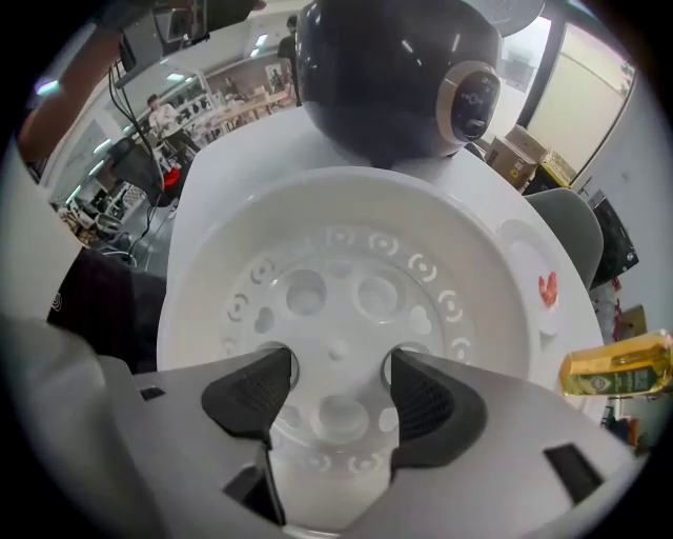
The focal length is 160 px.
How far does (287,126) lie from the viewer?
0.389 m
